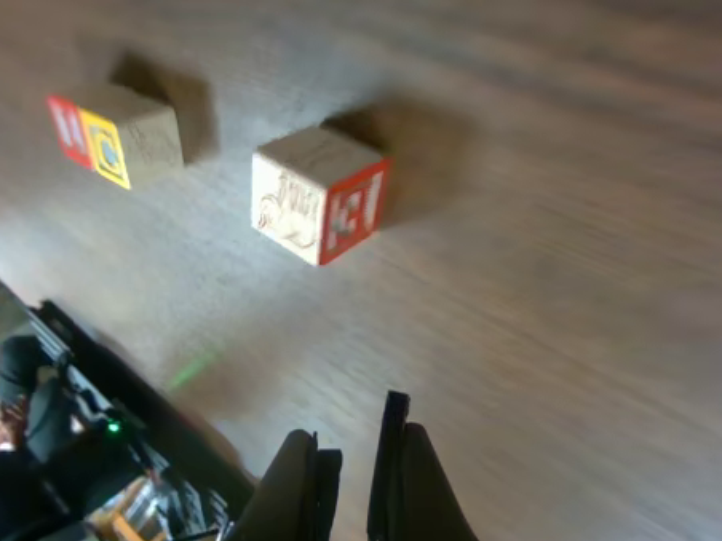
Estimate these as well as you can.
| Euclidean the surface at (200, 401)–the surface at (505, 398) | 0.25 m |
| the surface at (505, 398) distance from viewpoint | 0.18 m |
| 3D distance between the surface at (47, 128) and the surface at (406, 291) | 0.28 m |
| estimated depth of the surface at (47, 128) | 0.33 m |
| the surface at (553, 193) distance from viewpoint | 0.14 m |
